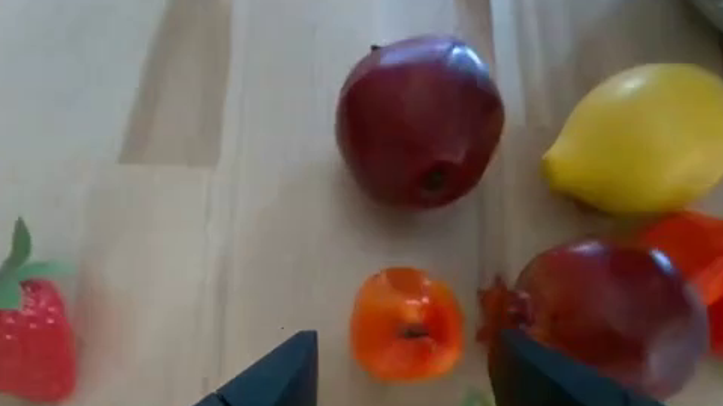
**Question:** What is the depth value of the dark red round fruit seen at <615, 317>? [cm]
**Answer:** It's about 10.8 cm away.

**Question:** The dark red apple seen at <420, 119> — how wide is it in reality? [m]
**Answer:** That'd be about 0.045 m.

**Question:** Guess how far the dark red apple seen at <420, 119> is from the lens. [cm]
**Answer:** It's 12.1 cm away.

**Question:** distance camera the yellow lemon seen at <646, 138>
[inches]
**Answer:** Approximately 5.0 in.

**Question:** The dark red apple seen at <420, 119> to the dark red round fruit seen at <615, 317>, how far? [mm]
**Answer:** Best guess: 65 mm.

